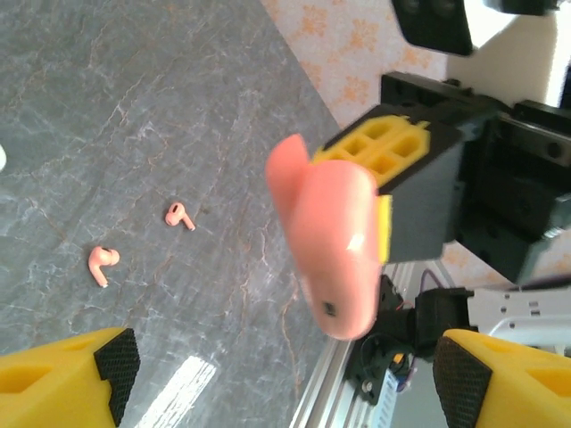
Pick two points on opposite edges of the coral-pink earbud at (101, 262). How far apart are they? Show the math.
Physical size ≈ 2.6 cm
Edges: (94, 278), (108, 248)
Size in the image = sqrt((108 - 94)^2 + (278 - 248)^2) = 33 px
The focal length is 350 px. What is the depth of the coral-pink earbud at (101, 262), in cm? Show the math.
Depth = focal length * physical size / size in the image = 350 * 2.6 / 33 = 27.6 cm
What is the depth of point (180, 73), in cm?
40.8
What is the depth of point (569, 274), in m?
0.663
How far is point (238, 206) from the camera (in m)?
0.413
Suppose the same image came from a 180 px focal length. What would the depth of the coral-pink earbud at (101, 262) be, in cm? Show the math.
Depth = focal length * physical size / size in the image = 180 * 2.6 / 33 = 14.2 cm
